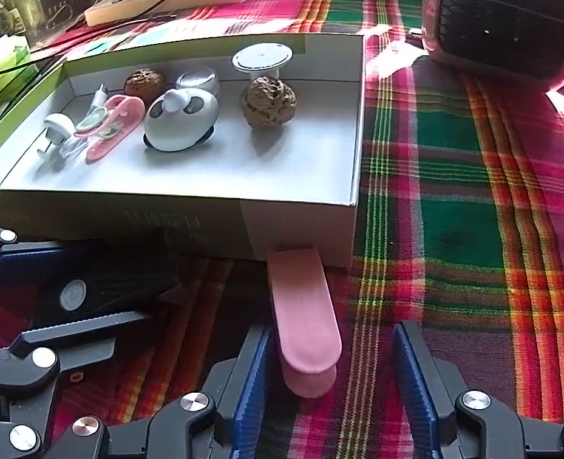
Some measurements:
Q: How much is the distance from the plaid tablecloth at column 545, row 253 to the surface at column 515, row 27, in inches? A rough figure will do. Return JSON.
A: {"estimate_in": 6}
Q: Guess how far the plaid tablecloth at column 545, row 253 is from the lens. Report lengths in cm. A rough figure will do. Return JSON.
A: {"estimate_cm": 13}
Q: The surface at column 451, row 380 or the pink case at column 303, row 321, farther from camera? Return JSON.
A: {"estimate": "pink case at column 303, row 321"}
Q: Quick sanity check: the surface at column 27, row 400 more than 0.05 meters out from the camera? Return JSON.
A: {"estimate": true}
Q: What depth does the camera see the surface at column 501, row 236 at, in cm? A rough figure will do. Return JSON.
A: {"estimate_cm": 14}
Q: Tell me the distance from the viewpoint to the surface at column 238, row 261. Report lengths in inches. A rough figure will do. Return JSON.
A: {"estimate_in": 6}
